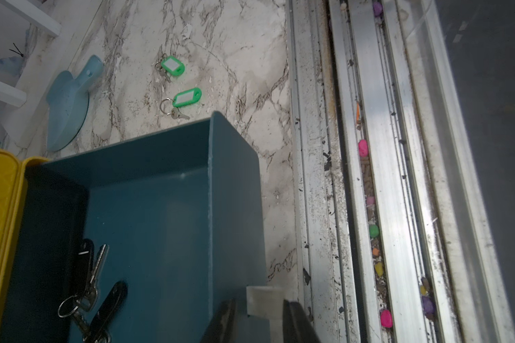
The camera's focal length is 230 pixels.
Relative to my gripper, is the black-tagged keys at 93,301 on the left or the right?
left
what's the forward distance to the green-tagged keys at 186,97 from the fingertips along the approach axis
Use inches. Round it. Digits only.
10
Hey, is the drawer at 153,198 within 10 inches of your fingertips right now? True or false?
True.
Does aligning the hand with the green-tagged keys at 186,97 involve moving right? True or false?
False.
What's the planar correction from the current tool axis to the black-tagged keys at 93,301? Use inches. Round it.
6 to the left and 4 down
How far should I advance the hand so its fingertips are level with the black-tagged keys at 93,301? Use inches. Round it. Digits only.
3
